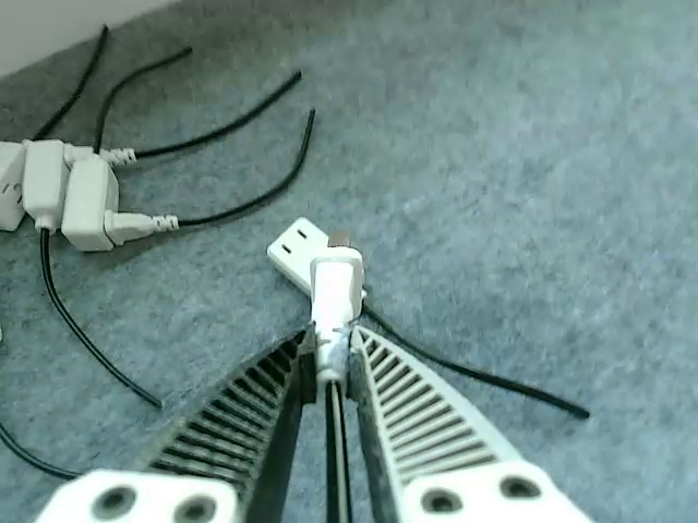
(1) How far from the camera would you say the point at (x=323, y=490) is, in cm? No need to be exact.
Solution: I'd say 23 cm.
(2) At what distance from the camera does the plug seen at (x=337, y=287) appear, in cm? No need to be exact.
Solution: That's 14 cm.
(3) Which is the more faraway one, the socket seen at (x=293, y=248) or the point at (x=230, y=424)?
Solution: Farther: the socket seen at (x=293, y=248)
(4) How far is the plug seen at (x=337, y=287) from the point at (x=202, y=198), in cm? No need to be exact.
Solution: 19 cm
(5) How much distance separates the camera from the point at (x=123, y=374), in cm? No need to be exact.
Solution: Roughly 26 cm.
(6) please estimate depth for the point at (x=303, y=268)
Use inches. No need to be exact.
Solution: The camera is 10 in from the point at (x=303, y=268).
